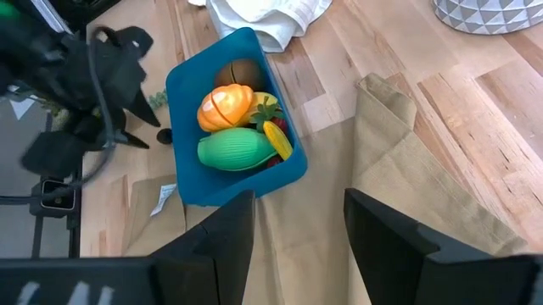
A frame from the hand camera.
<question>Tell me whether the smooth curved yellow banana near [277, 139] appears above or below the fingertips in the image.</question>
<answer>The smooth curved yellow banana near [277, 139] appears above the fingertips in the image.</answer>
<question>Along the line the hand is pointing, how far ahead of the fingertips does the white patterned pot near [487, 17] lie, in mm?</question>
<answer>The white patterned pot near [487, 17]: 190 mm.</answer>
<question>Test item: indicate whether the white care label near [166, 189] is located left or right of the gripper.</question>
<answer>My answer: left.</answer>
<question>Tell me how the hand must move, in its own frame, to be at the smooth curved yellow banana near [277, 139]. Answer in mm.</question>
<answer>You'd move 10 mm left, 30 mm down and 173 mm forward.</answer>
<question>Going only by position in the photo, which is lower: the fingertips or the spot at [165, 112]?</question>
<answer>In the photo, the fingertips appear lower than the spot at [165, 112].</answer>
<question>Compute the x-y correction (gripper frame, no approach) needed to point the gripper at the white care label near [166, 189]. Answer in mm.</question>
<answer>To line the gripper up with the white care label near [166, 189] in its own frame, it should move 155 mm left and 116 mm down.</answer>
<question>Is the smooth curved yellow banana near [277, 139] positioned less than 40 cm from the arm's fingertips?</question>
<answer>Yep.</answer>
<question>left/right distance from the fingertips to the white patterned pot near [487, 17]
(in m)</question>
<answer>Roughly 0.187 m right.</answer>
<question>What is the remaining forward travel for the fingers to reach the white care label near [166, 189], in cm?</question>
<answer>About 22.4 cm.</answer>
